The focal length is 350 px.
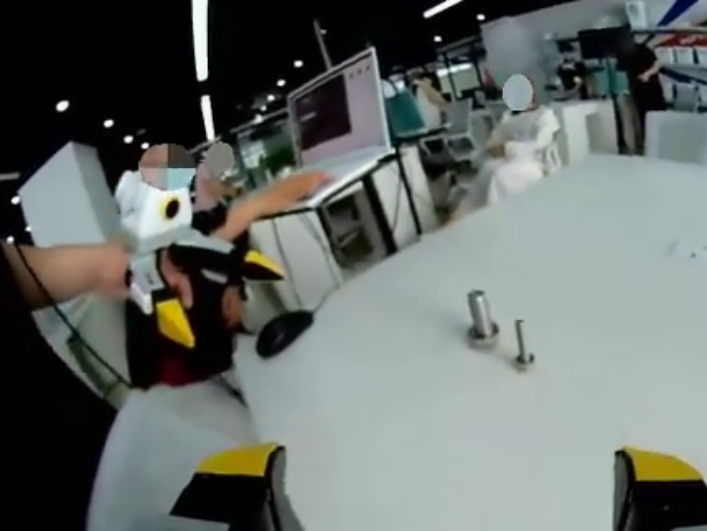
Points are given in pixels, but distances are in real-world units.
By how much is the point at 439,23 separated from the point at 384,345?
5114 mm

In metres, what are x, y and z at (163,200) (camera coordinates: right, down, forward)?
(-0.189, -0.066, 0.306)

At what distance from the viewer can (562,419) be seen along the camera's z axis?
23.3 cm

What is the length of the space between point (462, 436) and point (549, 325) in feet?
0.548

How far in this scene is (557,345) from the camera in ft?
1.014

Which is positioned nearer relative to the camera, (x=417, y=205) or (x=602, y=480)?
(x=602, y=480)

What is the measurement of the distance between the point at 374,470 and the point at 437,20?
209.41 inches

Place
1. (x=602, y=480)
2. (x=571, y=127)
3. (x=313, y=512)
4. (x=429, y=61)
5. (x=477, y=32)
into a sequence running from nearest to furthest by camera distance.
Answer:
(x=602, y=480), (x=313, y=512), (x=571, y=127), (x=477, y=32), (x=429, y=61)

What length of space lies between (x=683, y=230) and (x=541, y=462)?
476 mm

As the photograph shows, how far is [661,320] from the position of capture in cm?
26.5

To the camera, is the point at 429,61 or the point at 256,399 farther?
the point at 429,61

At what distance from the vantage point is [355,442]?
30.9 cm

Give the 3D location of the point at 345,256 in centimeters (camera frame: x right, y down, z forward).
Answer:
(-6.8, -7.4, 284.4)

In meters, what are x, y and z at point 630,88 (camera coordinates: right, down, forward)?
(2.334, -1.730, 2.134)

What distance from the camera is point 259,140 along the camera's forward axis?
4.564 meters

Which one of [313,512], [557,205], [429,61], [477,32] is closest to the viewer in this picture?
[313,512]

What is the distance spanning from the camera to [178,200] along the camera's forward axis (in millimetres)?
324

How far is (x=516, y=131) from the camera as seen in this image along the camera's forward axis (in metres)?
1.974

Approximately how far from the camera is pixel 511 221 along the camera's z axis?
62.2 cm

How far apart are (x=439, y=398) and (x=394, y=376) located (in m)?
0.066

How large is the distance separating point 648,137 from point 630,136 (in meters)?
2.487

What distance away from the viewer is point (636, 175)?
63.8cm

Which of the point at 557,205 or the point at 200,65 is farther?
the point at 200,65
